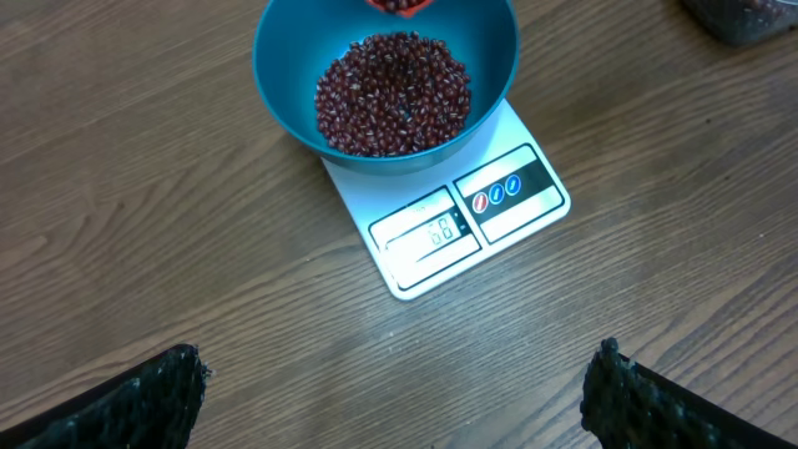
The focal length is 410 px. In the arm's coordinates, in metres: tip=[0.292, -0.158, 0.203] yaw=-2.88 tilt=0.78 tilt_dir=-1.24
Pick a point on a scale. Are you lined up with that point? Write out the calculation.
Scale: at (500, 213)
Where the gripper would land if lowered vertically: (417, 362)
Offset right in the image ~ 0.062 m
Offset up in the image ~ 0.105 m
Image right, in the arm's axes = (cos(yaw), sin(yaw)) = (cos(-2.88), sin(-2.88)) = (-0.966, -0.259)
Image up, in the arm's axes = (-sin(yaw), cos(yaw)) = (0.259, -0.966)
Move = offset right * image right + offset up * image up = 0.062 * (-0.966, -0.259) + 0.105 * (0.259, -0.966) = (-0.033, -0.117) m
Target = tip + move = (0.292, -0.158) + (-0.033, -0.117) = (0.259, -0.275) m
Length of the move = sqrt((-0.033)**2 + (-0.117)**2) = 0.122 m
Lined up (within 0.02 m)? 0.122 >= 0.02, so no
